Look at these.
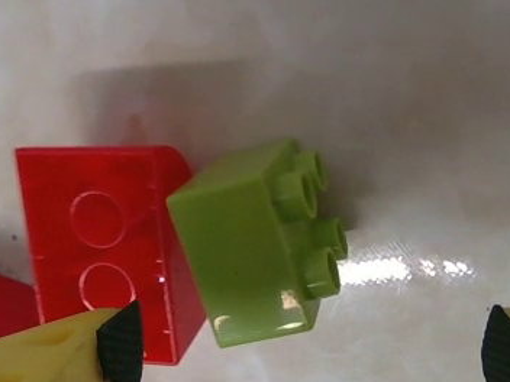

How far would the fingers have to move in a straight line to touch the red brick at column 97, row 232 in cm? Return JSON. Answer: {"estimate_cm": 5.1}
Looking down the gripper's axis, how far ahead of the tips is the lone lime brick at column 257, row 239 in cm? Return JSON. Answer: {"estimate_cm": 1.5}
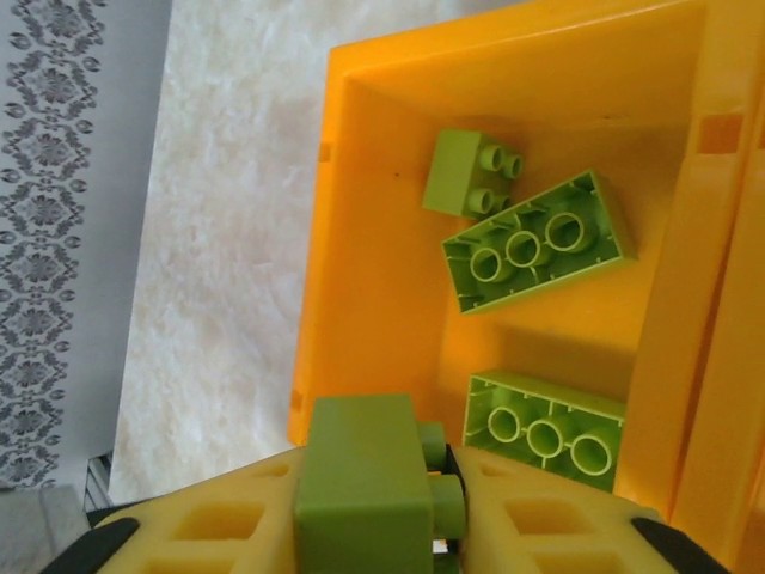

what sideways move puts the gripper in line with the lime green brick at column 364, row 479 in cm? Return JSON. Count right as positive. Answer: {"right_cm": -0.3}
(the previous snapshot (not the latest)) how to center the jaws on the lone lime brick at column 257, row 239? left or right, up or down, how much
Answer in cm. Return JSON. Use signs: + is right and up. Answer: {"right_cm": -1.0, "up_cm": 0.8}
